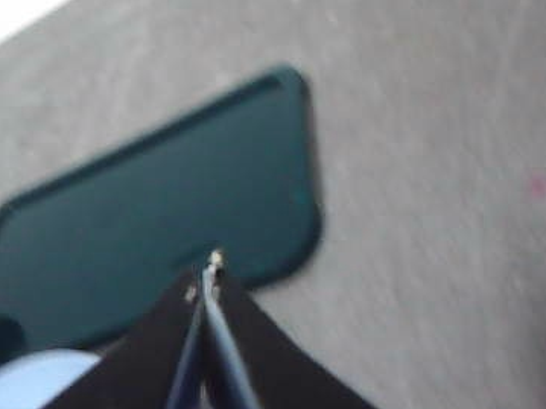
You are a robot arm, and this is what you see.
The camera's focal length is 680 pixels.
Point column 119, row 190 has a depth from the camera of 431 mm.
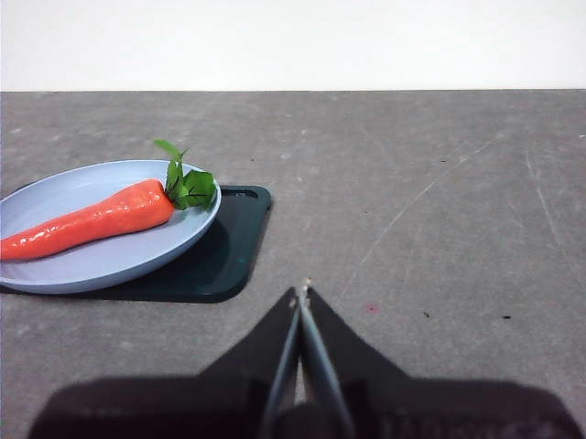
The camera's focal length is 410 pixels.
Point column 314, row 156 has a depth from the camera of 497 mm.
